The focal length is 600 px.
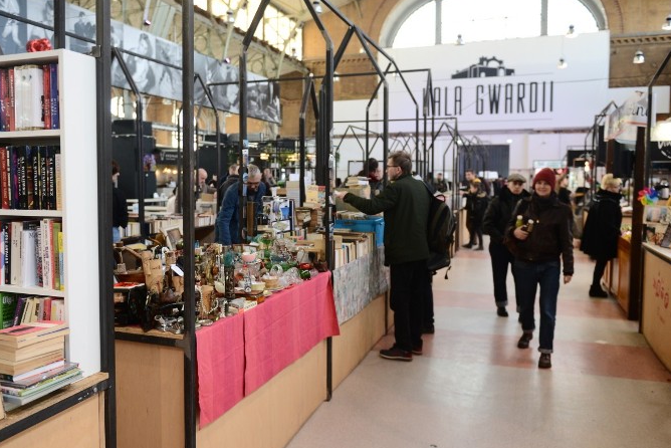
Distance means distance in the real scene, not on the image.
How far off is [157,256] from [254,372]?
71 centimetres

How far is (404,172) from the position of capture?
187 inches

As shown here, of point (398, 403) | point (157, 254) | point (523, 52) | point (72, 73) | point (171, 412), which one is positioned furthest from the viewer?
point (523, 52)

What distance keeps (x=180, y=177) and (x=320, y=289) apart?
5.65 meters

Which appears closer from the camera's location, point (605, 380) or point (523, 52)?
point (605, 380)

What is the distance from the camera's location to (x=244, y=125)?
4.02m

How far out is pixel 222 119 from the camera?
2015 cm

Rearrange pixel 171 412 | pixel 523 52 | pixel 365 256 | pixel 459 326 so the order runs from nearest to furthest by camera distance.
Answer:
pixel 171 412
pixel 365 256
pixel 459 326
pixel 523 52

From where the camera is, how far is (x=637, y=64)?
2045cm

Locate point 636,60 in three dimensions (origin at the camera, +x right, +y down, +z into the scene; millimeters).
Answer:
(8822, -4803, 17787)

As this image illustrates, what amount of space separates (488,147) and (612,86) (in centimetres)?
455

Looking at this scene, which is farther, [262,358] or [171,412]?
[262,358]

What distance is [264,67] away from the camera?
2087 centimetres

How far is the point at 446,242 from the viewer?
190 inches

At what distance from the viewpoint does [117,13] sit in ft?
45.7

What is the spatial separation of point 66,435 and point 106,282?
1.61 ft

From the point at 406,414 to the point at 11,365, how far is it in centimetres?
260

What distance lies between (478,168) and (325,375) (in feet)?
66.4

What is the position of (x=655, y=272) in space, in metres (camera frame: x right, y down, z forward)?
(2.72, 0.41, 5.20)

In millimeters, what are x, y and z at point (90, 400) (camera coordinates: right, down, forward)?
(-802, 578, 1931)

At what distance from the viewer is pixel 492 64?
676 inches

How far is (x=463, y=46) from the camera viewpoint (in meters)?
17.3
